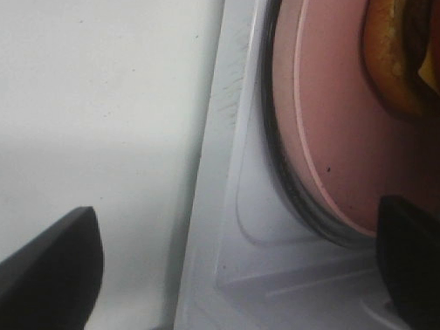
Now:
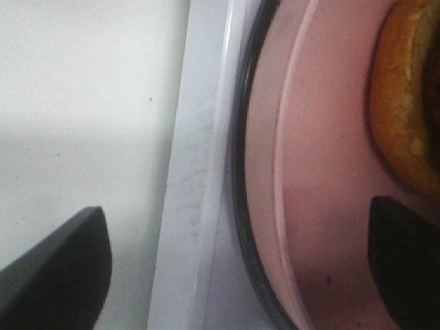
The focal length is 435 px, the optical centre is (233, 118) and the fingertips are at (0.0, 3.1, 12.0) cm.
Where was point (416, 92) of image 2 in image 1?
[398, 26]
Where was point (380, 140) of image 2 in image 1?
[370, 66]
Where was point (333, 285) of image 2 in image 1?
[331, 173]
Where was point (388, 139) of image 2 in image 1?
[376, 63]
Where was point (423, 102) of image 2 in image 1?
[402, 34]
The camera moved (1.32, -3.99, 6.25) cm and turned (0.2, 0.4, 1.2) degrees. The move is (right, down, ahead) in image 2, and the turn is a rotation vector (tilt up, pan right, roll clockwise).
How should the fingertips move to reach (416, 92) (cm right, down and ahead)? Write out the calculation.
Match in image 1: (398, 26)
Lens distortion: small
Without the rotation = (398, 26) rotated by (-0.2, -0.4, -1.2) degrees = (392, 24)
Parallax in y = 24 − 92 = -68 px
Pixels from centre = 24 − 118 = -94 px
Depth = (focal length × move down − pixels from centre × move ahead) / parallax = (435 × (-3.99) − (-94) × 6.25) / (-68) = (-1735.65 − (-587.5)) / (-68) = -1148.15 / (-68) = 16.9 cm
Right of the camera = (x − centre x) × depth / focal length = (416 − 233) × 16.9 / 435 = 7.1 cm
Down from the camera = (y − centre y) × depth / focal length = (92 − 118) × 16.9 / 435 = -1.0 cm
Offset = (right, down, depth) − fingertips = (7.1, -1.0, 16.9) − (0.0, 3.1, 12.0) = (7.1, -4.1, 4.9) cm
Would closing now pinch that exact spot? no
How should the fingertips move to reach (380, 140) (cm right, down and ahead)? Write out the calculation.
Match in image 1: (370, 66)
Lens distortion: small
Without the rotation = (370, 66) rotated by (-0.2, -0.4, -1.2) degrees = (366, 65)
Parallax in y = 65 − 140 = -75 px
Pixels from centre = 65 − 118 = -53 px
Depth = (focal length × move down − pixels from centre × move ahead) / parallax = (435 × (-3.99) − (-53) × 6.25) / (-75) = (-1735.65 − (-331.25)) / (-75) = -1404.4 / (-75) = 18.7 cm
Right of the camera = (x − centre x) × depth / focal length = (380 − 233) × 18.7 / 435 = 6.3 cm
Down from the camera = (y − centre y) × depth / focal length = (140 − 118) × 18.7 / 435 = 0.9 cm
Offset = (right, down, depth) − fingertips = (6.3, 0.9, 18.7) − (0.0, 3.1, 12.0) = (6.3, -2.2, 6.7) cm
Would closing now pinch that exact spot? no
